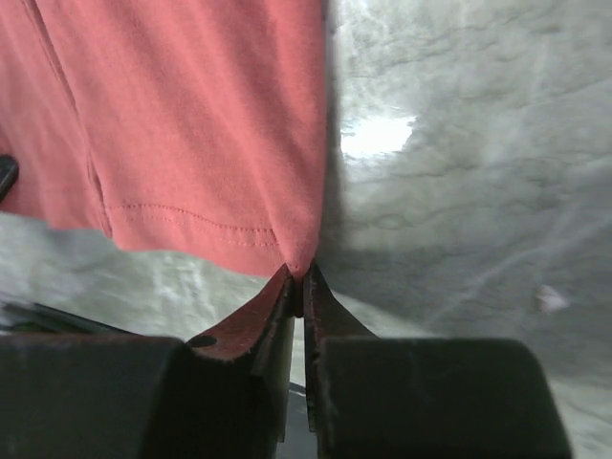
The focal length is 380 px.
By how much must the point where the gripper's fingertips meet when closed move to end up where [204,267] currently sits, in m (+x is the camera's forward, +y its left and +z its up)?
(0.040, 0.050, -0.002)

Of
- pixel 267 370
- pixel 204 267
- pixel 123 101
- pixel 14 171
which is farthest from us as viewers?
pixel 14 171

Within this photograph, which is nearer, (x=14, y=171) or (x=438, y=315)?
(x=438, y=315)

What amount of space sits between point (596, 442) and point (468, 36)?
0.13 metres

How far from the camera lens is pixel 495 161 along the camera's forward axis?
97 mm

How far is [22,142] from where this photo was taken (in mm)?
220

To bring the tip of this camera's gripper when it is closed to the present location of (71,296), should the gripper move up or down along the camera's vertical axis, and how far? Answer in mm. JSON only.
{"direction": "down", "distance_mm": 40}

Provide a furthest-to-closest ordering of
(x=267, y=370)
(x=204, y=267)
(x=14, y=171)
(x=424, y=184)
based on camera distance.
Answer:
(x=14, y=171) → (x=204, y=267) → (x=424, y=184) → (x=267, y=370)

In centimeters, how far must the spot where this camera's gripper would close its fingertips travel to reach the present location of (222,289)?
6.0

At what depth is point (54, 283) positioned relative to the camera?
1.050 feet

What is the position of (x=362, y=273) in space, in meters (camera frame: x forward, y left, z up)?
(0.138, -0.018, -0.017)

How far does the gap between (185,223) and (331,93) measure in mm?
98

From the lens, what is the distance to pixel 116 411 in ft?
0.10

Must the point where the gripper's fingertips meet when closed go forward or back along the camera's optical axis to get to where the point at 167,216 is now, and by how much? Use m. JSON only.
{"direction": "forward", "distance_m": 0.030}

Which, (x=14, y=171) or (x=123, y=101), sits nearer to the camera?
(x=123, y=101)

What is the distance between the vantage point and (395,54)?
0.317 ft

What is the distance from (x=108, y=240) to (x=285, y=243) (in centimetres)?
14.8

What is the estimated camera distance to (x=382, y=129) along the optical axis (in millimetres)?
108

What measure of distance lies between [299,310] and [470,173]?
0.250 ft

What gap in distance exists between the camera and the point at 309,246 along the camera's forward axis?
0.447ft

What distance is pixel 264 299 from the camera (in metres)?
0.11

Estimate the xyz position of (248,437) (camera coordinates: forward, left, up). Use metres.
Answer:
(0.066, 0.012, -0.037)

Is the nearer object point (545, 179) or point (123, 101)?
point (545, 179)

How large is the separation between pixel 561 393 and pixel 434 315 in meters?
0.05

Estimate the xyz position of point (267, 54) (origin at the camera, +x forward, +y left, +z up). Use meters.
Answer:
(0.111, 0.014, 0.052)

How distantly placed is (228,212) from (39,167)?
0.15 m

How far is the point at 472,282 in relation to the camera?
11.6cm
